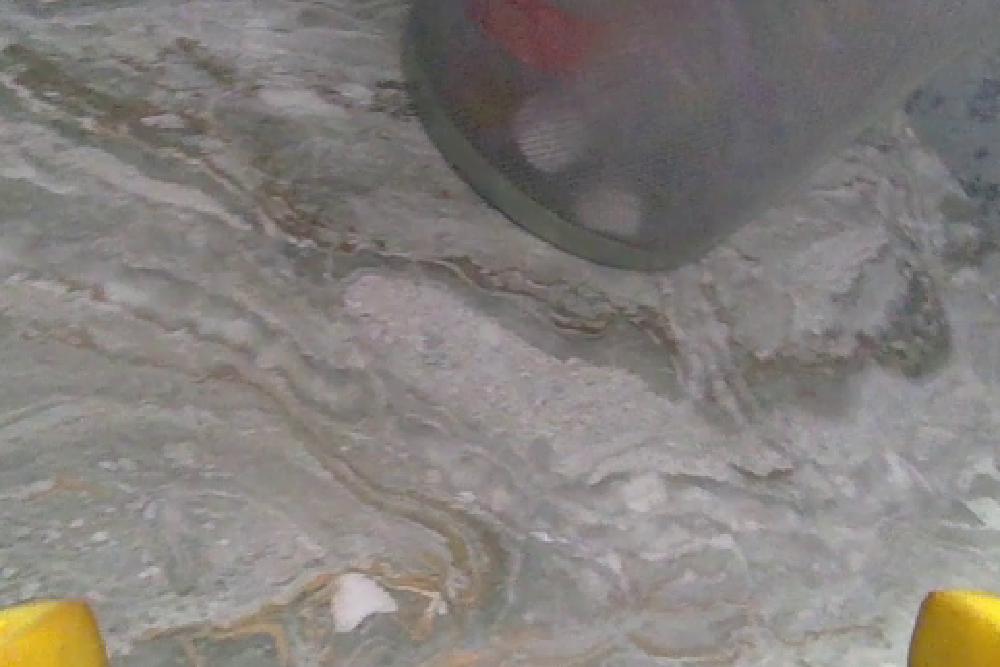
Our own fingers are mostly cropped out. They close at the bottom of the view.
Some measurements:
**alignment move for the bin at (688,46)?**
Right by 7.1 centimetres, up by 3.9 centimetres.

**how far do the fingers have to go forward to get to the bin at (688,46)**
25.6 centimetres.

